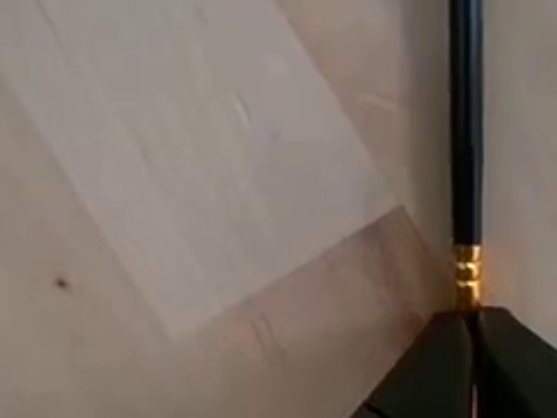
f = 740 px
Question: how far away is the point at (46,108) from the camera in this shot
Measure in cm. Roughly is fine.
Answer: 10cm

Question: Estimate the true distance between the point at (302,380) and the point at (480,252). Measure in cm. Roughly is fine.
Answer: 3cm

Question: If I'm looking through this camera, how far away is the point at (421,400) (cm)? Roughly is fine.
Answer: 7cm

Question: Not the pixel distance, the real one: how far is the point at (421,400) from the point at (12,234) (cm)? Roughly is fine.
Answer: 6cm

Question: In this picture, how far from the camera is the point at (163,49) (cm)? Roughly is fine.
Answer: 9cm

